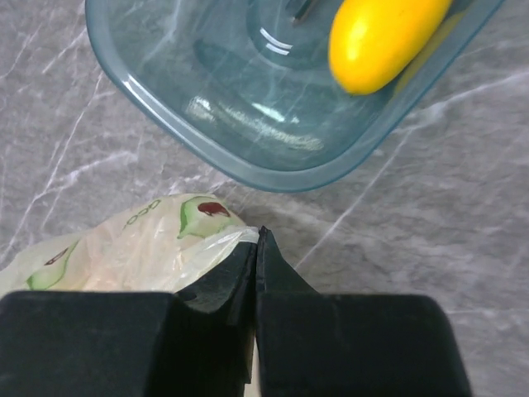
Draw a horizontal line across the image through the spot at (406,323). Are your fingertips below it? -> no
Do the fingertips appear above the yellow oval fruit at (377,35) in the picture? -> no
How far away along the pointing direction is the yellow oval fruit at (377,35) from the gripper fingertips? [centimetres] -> 14.7 centimetres
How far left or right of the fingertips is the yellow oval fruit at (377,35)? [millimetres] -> 77 millimetres right
